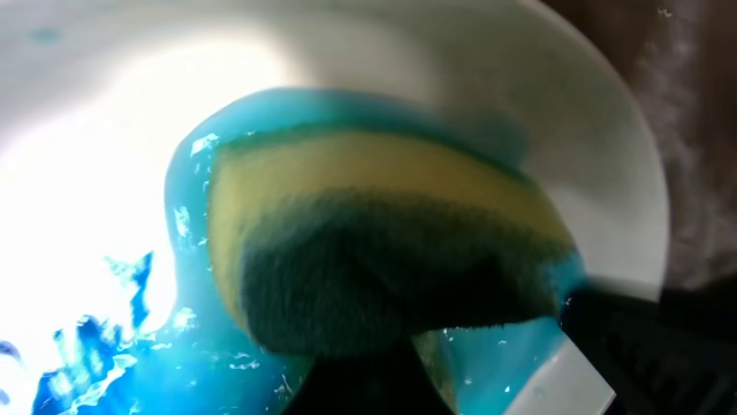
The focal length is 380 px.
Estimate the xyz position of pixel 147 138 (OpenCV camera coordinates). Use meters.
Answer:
(-0.042, -0.013, 0.071)

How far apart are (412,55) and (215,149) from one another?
4.5cm

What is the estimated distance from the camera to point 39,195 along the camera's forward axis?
66 mm

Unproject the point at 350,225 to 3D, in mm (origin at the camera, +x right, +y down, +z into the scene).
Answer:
(-4, 4, 85)

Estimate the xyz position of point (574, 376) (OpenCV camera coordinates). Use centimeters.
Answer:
(7.0, 5.7, 12.6)

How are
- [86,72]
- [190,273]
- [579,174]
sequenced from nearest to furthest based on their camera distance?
[86,72] < [190,273] < [579,174]

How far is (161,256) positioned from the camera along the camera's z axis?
0.258 ft

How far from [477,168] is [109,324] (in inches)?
3.57

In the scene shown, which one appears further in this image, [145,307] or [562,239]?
[562,239]

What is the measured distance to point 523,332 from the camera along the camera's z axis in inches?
4.56

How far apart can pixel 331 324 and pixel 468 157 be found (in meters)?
0.053

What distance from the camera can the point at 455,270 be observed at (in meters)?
0.092

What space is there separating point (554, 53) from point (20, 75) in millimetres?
104

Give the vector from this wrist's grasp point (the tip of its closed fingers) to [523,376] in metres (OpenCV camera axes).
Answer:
(0.053, 0.022, 0.029)

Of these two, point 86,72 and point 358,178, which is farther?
point 358,178

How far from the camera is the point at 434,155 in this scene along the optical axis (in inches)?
3.56

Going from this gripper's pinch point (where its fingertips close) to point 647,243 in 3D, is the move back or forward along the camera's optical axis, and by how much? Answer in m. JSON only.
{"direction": "forward", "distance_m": 0.030}

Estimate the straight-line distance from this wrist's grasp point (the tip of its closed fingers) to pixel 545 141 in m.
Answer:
0.071

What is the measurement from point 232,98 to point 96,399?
0.072 meters

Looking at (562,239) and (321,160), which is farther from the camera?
(562,239)

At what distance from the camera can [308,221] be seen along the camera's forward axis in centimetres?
8.3

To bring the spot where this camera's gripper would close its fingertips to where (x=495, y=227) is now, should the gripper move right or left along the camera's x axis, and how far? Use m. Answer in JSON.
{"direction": "right", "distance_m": 0.034}

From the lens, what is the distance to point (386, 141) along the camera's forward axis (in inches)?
3.41

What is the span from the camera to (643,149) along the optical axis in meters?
0.108

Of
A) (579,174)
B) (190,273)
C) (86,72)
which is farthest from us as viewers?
(579,174)

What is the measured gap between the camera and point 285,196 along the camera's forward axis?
0.082m

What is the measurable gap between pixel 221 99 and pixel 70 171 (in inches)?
1.17
